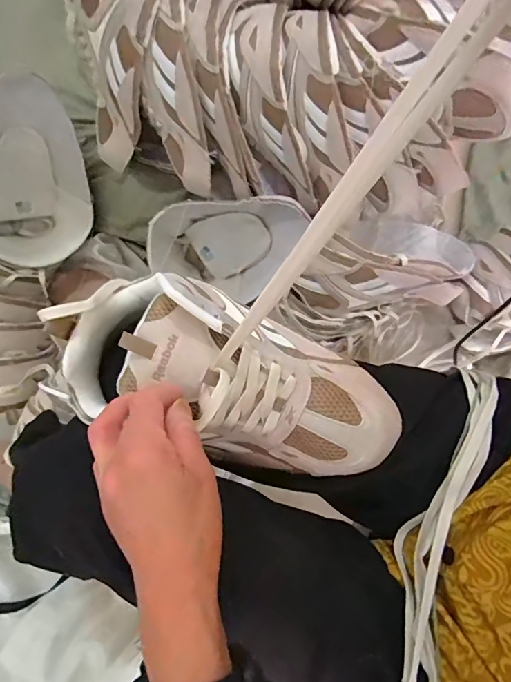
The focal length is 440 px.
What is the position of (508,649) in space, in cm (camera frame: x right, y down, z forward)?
(15.5, 18.9, 25.2)

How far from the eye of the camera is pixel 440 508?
0.31 m

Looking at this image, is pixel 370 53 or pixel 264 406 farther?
pixel 370 53

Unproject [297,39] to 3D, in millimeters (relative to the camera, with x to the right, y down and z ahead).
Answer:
(43, -300, 455)

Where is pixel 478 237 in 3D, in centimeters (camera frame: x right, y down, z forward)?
(38.3, -17.6, 75.6)

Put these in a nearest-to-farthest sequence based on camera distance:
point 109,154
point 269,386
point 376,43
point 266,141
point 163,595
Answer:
point 163,595 → point 269,386 → point 376,43 → point 266,141 → point 109,154

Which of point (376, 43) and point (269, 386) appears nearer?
point (269, 386)

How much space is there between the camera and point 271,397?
12.18 inches

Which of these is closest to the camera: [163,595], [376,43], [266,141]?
[163,595]

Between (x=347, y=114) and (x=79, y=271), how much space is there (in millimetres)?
479

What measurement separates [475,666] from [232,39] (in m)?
0.57

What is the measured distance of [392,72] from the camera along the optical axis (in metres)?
0.47

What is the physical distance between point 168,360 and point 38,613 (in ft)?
1.67

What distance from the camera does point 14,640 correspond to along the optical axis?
551mm

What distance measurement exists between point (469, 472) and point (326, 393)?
4.79 inches

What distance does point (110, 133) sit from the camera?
56.9cm

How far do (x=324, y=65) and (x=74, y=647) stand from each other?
0.76 meters

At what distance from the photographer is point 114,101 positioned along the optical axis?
1.718 ft

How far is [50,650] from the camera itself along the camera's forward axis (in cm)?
54.4

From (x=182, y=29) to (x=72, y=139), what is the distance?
0.23 m

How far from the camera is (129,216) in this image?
0.68m

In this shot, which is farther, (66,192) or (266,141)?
(66,192)

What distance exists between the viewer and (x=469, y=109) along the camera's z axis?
1.544 ft
